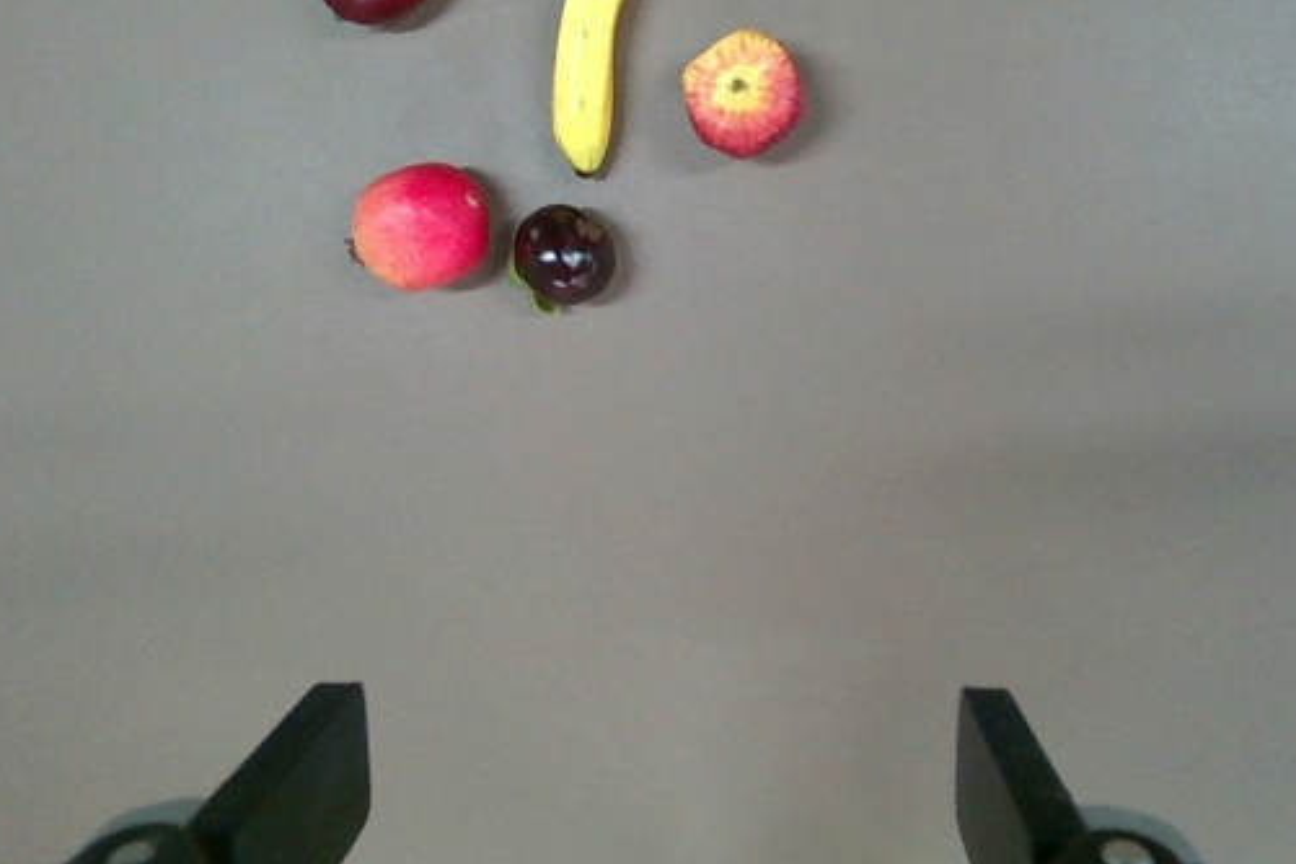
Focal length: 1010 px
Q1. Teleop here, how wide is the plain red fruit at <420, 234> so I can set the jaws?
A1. 0.078 metres.

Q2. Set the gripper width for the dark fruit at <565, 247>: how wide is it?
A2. 0.059 metres.

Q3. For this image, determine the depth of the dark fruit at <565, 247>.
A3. 0.582 metres.

